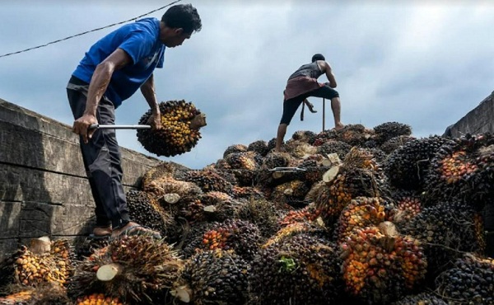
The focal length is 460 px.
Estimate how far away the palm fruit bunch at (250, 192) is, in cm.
503.1
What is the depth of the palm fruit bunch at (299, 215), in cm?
358.0
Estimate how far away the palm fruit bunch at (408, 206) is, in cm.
310.5
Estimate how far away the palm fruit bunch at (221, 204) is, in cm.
403.9
